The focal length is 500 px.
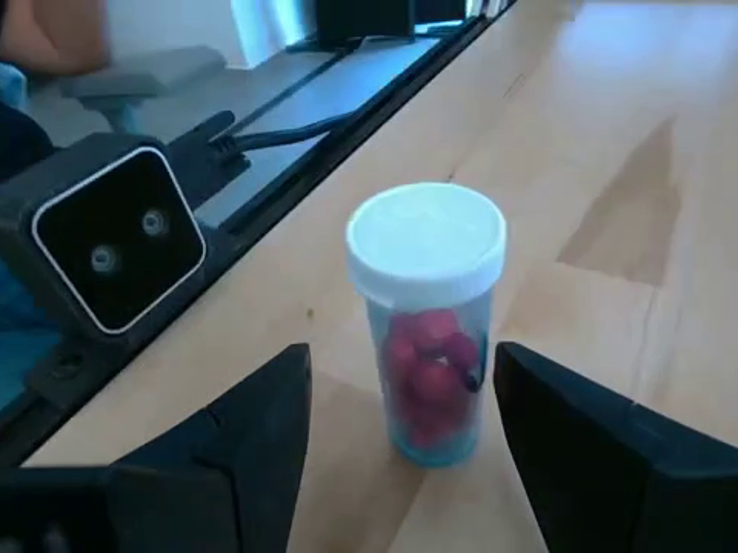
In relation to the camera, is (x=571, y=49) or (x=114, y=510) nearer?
(x=114, y=510)

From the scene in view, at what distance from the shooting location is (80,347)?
14.7cm

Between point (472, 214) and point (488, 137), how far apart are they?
157 millimetres

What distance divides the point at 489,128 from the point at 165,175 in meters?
0.15

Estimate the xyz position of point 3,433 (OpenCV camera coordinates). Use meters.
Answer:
(-0.099, 0.043, 0.133)

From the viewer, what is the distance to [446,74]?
0.29 metres

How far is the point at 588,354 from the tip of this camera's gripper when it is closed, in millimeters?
54

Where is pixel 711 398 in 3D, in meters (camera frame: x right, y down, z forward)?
(0.082, 0.029, 0.119)

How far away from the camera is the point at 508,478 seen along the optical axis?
0.11 m

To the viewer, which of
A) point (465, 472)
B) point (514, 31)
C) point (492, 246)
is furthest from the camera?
point (514, 31)

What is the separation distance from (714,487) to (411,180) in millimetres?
169

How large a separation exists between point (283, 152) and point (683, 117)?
176 millimetres

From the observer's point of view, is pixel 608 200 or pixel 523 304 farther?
pixel 608 200

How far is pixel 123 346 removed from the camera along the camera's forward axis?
14.5 cm

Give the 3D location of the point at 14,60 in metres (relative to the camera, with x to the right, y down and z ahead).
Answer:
(-0.425, -0.259, 0.588)

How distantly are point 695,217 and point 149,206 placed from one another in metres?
0.18

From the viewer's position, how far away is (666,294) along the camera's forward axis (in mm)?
145

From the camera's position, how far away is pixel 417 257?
77mm

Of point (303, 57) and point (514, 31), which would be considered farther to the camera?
point (303, 57)

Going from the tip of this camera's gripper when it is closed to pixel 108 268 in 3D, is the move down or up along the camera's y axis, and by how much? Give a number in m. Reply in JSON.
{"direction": "up", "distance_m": 0.021}

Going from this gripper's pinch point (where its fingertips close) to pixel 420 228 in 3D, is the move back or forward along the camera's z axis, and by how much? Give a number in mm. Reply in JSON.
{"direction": "back", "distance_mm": 27}

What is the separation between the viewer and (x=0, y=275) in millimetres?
421

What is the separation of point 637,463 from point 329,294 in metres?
0.11

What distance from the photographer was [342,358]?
14.1 centimetres

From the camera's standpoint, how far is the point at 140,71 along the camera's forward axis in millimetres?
530

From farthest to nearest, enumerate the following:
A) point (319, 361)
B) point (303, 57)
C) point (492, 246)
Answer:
point (303, 57) > point (319, 361) > point (492, 246)

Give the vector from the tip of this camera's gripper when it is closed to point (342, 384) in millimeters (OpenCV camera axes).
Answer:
(-17, 10, 25)
